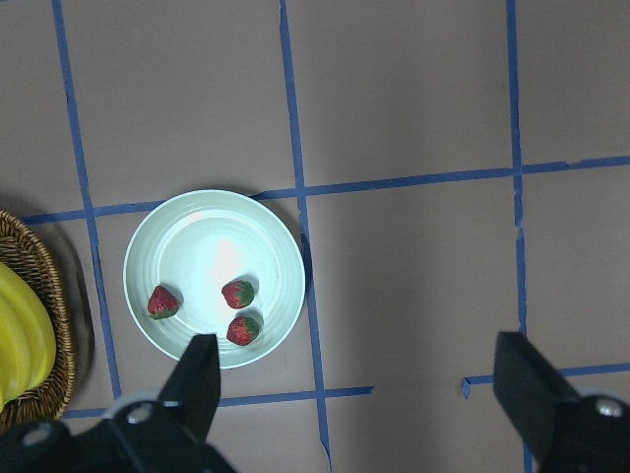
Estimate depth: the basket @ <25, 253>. 502 mm
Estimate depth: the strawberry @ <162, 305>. 495 mm
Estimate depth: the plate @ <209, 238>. 511 mm
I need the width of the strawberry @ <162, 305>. 31 mm
